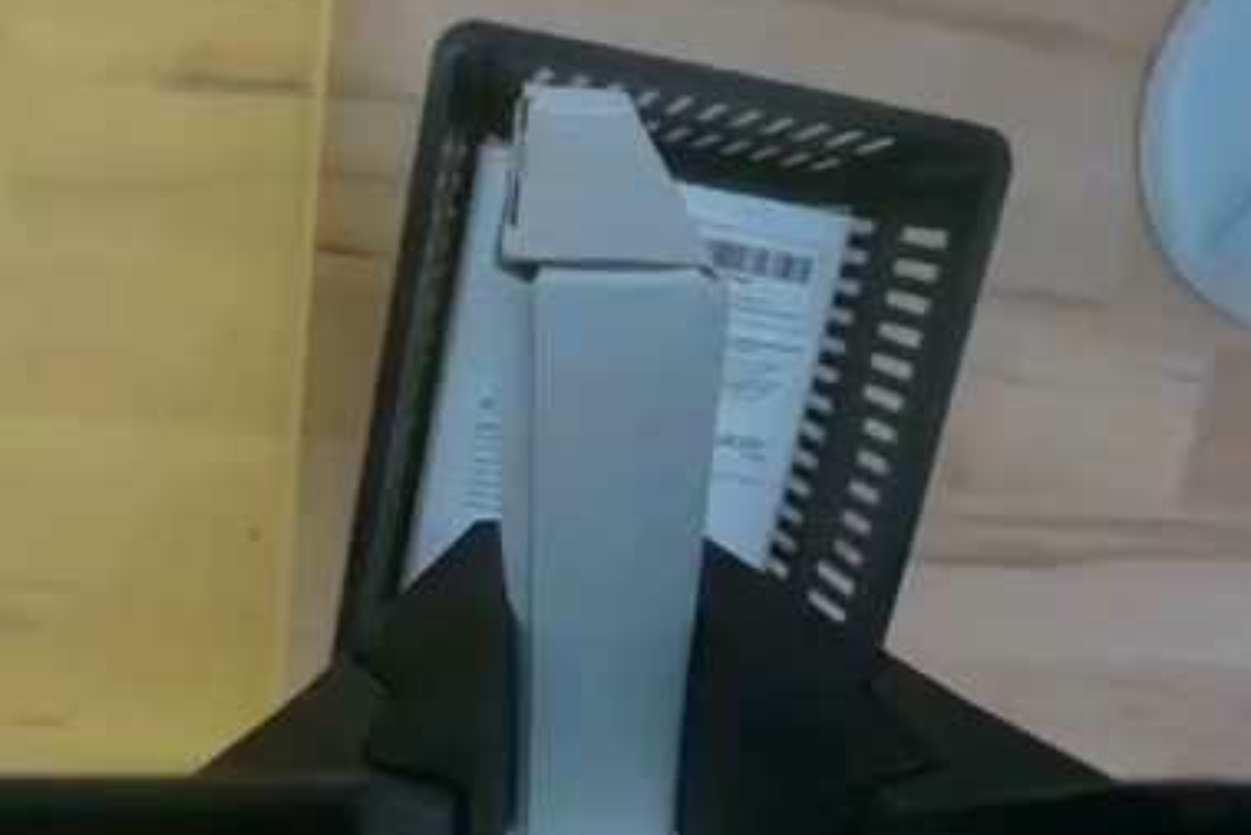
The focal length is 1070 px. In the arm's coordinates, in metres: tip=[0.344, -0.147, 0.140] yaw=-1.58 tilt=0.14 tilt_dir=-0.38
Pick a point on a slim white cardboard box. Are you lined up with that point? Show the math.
Slim white cardboard box: at (612, 367)
Where the gripper would land: (584, 557)
Error right in the image: about -0.002 m
Error up in the image: about 0.026 m
Image right, in the arm's axes = (cos(yaw), sin(yaw)) = (cos(-1.58), sin(-1.58)) = (-0.009, -1.000)
Image up, in the arm's axes = (-sin(yaw), cos(yaw)) = (1.000, -0.009)
Move = error right * image right + error up * image up = -0.002 * (-0.009, -1.000) + 0.026 * (1.000, -0.009) = (0.026, 0.002) m
New position = tip + move = (0.344, -0.147) + (0.026, 0.002) = (0.370, -0.145) m
Distance to move = sqrt(0.026^2 + 0.002^2) = 0.026 m
Lined up (within 0.02 m)? 0.026 >= 0.02, so no
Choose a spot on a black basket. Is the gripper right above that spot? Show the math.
Black basket: at (757, 136)
Where the gripper would land: (584, 557)
Error right in the image: about 0.054 m
Error up in the image: about 0.040 m
Image right, in the arm's axes = (cos(yaw), sin(yaw)) = (cos(-1.58), sin(-1.58)) = (-0.009, -1.000)
Image up, in the arm's axes = (-sin(yaw), cos(yaw)) = (1.000, -0.009)
Move = error right * image right + error up * image up = 0.054 * (-0.009, -1.000) + 0.040 * (1.000, -0.009) = (0.040, -0.054) m
New position = tip + move = (0.344, -0.147) + (0.040, -0.054) = (0.384, -0.201) m
Distance to move = sqrt(0.040^2 + (-0.054)^2) = 0.067 m
Lined up (within 0.02 m)? 0.067 >= 0.02, so no
